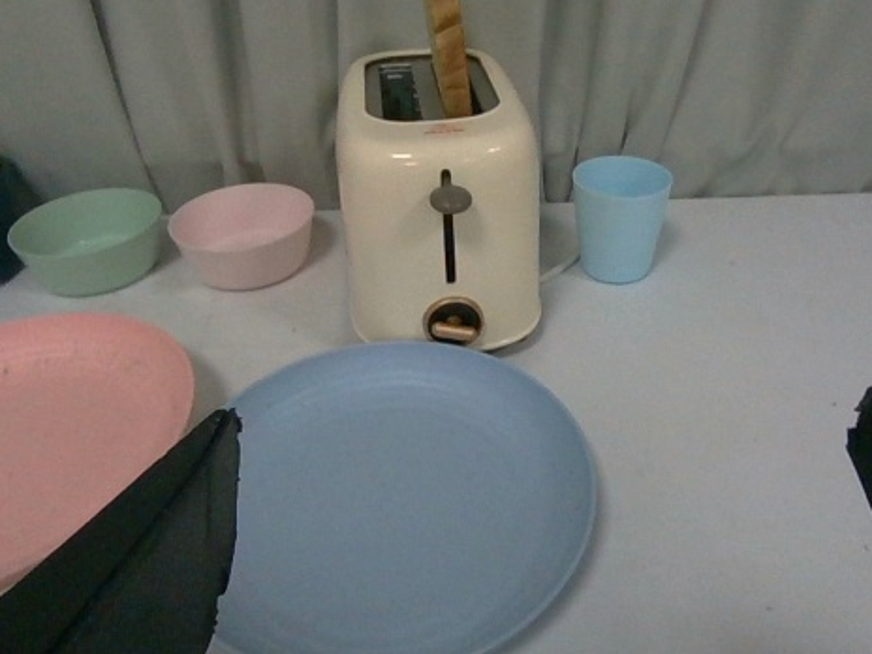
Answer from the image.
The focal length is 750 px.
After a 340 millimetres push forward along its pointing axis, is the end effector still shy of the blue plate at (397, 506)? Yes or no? no
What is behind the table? A pale grey curtain hangs behind the table.
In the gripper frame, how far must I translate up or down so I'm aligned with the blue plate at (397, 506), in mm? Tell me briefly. Just 256 millimetres down.
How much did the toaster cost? The photo doesn't show the toaster's price, so I can't tell.
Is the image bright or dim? The image is somewhat dim, with soft, muted lighting.
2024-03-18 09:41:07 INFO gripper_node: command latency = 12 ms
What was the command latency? The logged command latency was 12 ms.
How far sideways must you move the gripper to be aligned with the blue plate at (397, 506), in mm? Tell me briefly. For the blue plate at (397, 506): 39 millimetres to the left.
